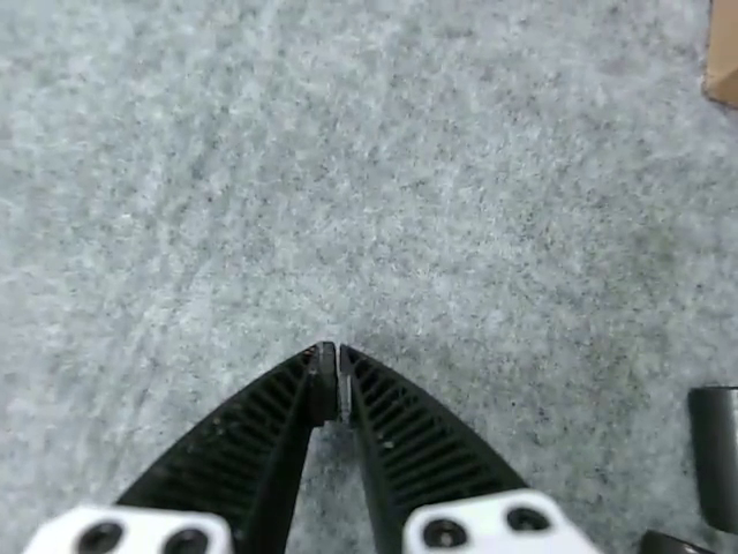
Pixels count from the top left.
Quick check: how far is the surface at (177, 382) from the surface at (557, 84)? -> about 13 centimeters
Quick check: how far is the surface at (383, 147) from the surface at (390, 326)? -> about 5 centimeters
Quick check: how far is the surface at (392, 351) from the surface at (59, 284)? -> about 9 centimeters
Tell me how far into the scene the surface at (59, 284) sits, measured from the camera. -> about 13 centimeters
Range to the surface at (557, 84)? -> about 15 centimeters
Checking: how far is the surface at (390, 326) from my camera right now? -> about 13 centimeters
